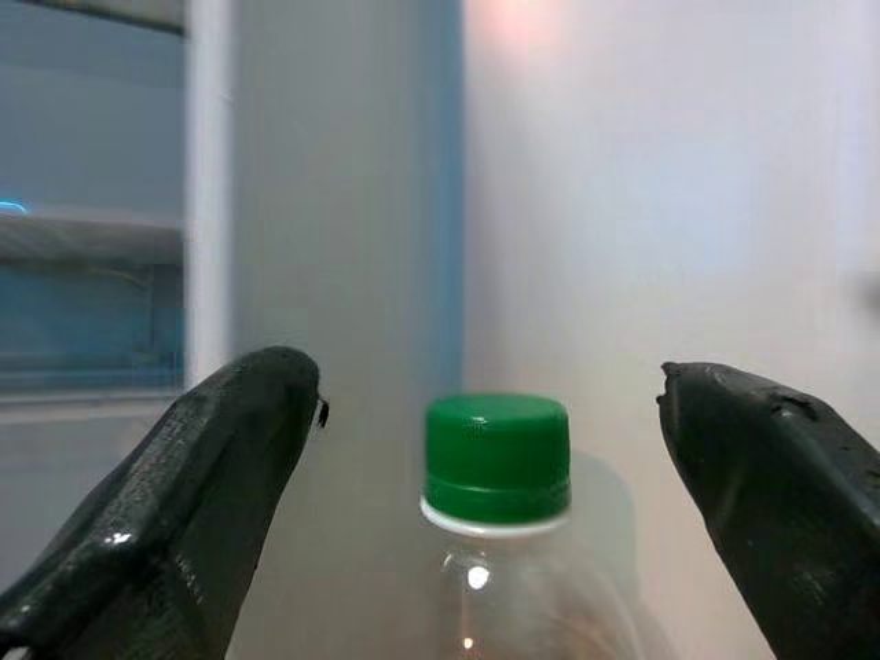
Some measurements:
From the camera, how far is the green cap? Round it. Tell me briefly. The distance from the camera to the green cap is 9 cm.
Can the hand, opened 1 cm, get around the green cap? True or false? false
